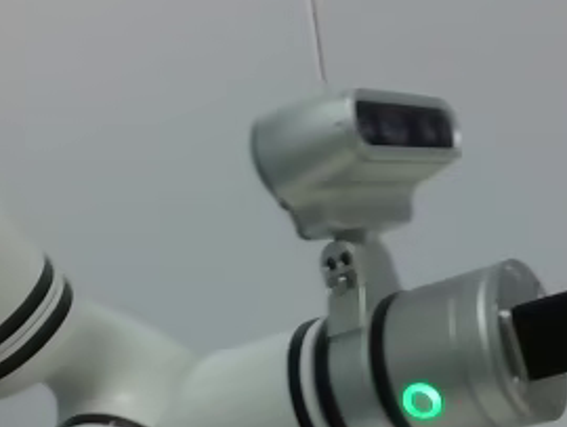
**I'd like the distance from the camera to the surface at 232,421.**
513 mm

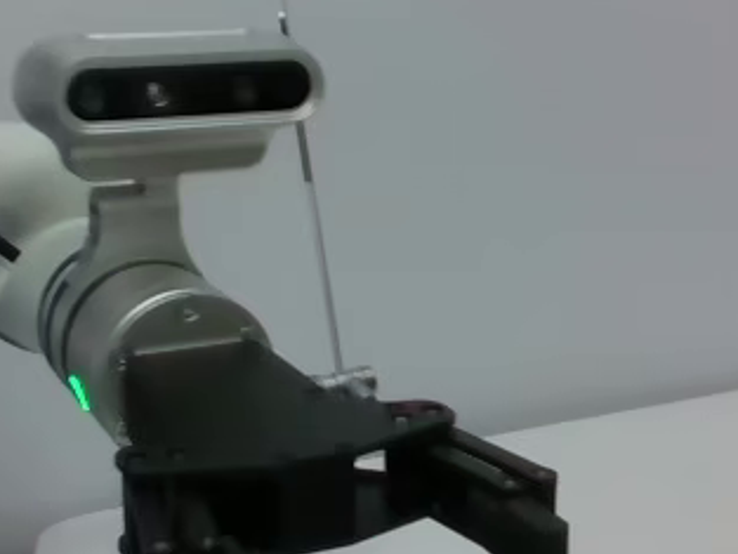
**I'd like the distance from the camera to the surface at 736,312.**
930 mm

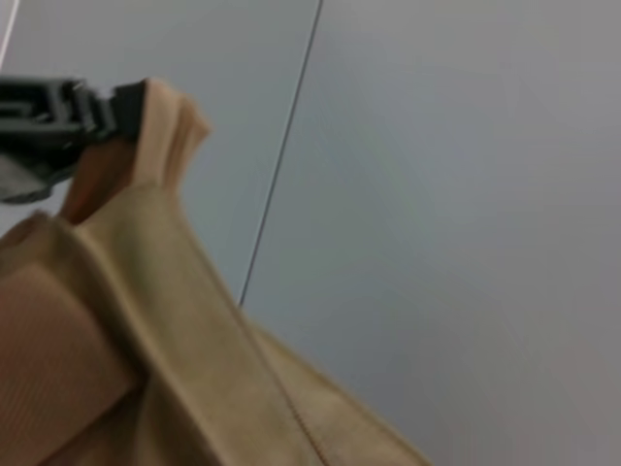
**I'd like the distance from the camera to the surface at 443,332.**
452 mm

